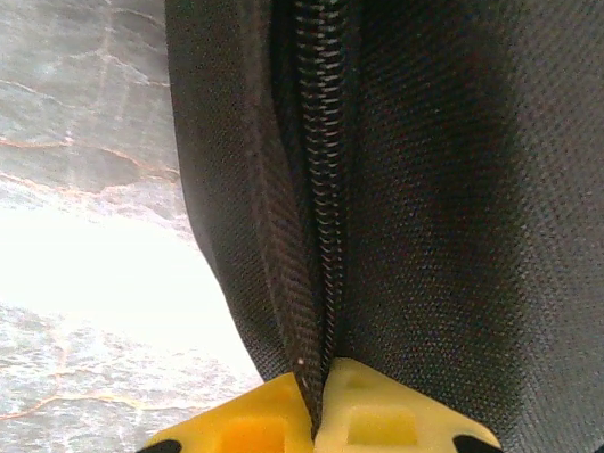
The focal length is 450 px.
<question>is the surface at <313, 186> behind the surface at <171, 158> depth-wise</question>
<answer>Nope</answer>
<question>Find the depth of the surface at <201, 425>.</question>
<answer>68mm.</answer>
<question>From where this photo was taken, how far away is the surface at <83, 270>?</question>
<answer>Close to 165mm.</answer>
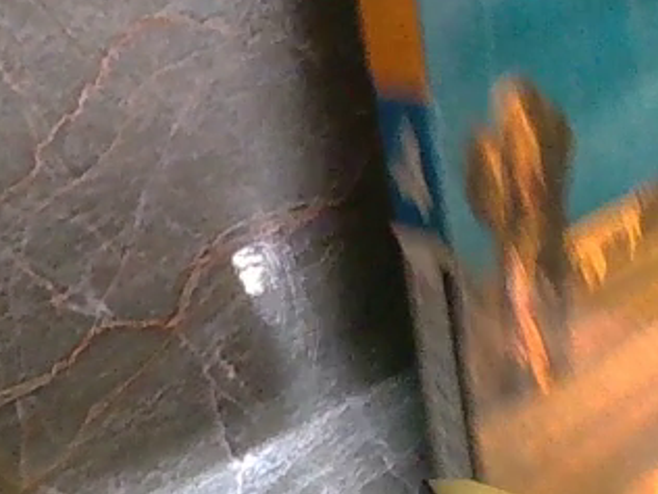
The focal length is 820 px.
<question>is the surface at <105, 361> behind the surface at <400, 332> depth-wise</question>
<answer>Nope</answer>
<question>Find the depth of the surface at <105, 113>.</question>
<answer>81mm.</answer>
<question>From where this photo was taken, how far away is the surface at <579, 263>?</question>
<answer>Close to 104mm.</answer>
